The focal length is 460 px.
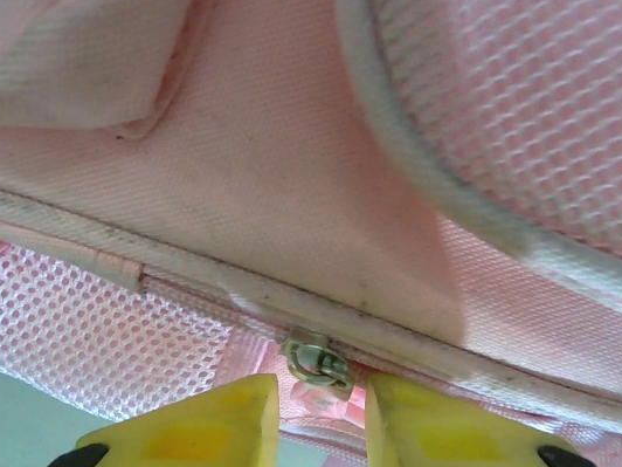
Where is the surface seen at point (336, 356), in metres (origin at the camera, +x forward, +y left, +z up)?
(0.084, -0.005, -0.023)

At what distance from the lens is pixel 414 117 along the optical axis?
0.061m

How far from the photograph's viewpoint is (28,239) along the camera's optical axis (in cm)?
8.4

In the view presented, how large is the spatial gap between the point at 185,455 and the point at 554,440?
5.6 cm

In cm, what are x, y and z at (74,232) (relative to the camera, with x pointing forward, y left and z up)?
(8.2, 4.2, 0.0)

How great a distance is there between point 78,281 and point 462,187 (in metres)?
0.083

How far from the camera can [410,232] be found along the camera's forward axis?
3.04 inches

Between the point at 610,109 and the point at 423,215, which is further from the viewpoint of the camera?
the point at 423,215

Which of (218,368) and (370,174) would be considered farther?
(218,368)

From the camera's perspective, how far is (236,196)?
78mm

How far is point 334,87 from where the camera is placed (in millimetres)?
72

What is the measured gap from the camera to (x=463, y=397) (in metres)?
0.081

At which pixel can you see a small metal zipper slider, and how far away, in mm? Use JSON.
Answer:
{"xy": [316, 362], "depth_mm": 84}

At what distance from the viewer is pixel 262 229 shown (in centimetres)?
7.9

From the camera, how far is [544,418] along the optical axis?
0.085m

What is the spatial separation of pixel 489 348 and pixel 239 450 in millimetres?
47

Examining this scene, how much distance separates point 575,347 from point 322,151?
0.181 ft

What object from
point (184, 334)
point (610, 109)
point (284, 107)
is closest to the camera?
point (610, 109)
